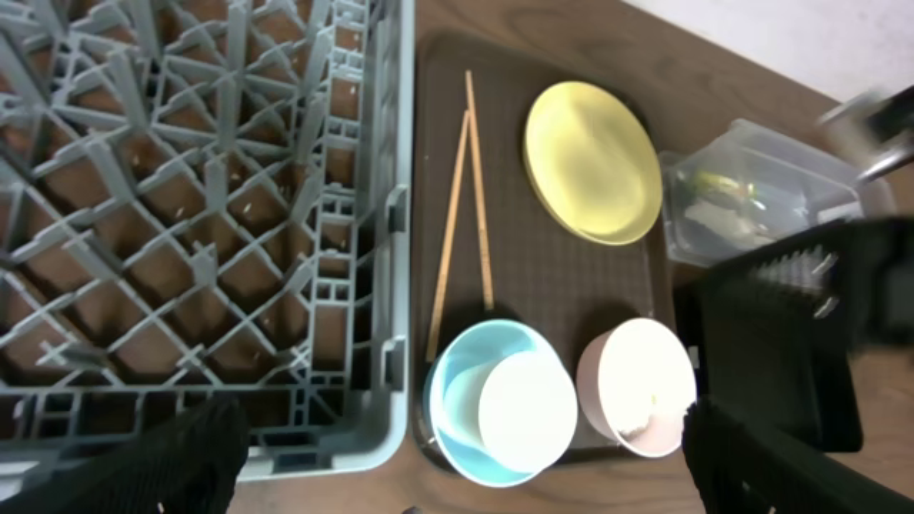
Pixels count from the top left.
Query: How far are the pincers' tips from the white cup at (509,397)?
Result: 0.221 metres.
Query: What's the fingertip-to-target distance if the target is the light blue bowl at (493,340)?
Result: 0.265 metres.
